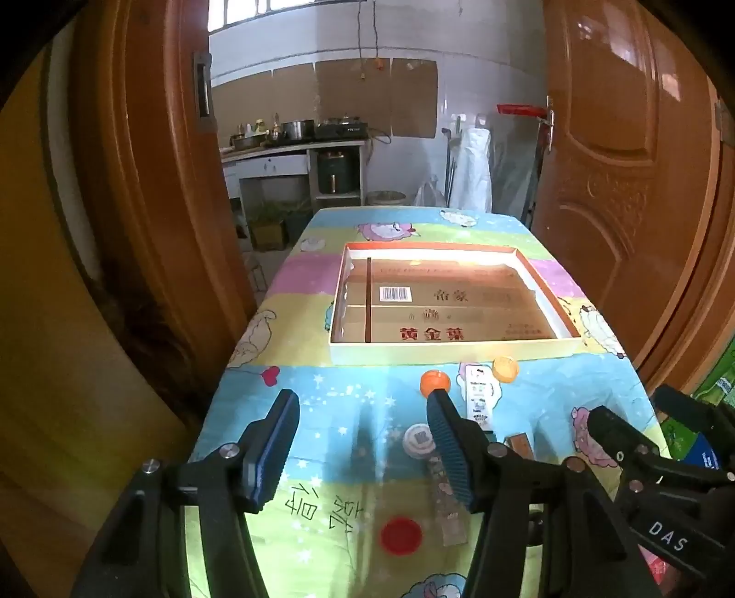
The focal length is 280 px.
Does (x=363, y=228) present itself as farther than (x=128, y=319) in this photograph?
Yes

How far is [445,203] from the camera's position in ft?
4.83

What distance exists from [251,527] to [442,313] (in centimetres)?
31.4

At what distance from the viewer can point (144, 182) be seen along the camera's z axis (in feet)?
0.52

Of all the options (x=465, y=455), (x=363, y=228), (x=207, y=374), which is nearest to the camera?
(x=465, y=455)

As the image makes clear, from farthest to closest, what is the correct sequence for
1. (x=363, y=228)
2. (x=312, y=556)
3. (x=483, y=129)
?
1. (x=483, y=129)
2. (x=363, y=228)
3. (x=312, y=556)

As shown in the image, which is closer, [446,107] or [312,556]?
[312,556]

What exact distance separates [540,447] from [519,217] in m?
1.42

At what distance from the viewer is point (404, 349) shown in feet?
0.90

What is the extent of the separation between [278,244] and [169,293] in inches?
70.72

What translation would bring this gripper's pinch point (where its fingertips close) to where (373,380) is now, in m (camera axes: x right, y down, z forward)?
(0.009, 0.024, 0.149)

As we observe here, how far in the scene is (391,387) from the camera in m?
0.27

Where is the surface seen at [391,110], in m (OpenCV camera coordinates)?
(0.198, -1.540, 1.632)

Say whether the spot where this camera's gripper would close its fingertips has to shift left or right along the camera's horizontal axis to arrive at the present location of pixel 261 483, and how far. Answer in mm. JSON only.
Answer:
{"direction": "left", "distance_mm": 28}

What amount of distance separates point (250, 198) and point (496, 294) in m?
1.87

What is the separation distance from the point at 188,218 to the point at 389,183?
6.576 feet

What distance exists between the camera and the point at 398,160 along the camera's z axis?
6.044 ft

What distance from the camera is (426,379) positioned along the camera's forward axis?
0.871 ft

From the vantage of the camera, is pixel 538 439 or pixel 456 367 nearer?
pixel 538 439

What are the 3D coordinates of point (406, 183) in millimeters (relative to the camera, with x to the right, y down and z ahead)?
(318, -1046, 1952)

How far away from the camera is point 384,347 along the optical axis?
27.3 cm

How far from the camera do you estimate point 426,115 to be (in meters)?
1.64

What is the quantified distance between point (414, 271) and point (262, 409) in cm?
29.5

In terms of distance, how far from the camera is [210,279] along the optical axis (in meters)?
0.27

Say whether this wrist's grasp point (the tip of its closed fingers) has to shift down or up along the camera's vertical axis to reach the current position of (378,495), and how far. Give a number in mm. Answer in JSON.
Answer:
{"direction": "down", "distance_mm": 101}

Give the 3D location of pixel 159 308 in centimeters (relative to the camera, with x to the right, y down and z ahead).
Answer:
(-19.6, -1.3, 21.7)

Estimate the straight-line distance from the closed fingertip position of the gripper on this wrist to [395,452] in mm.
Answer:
120
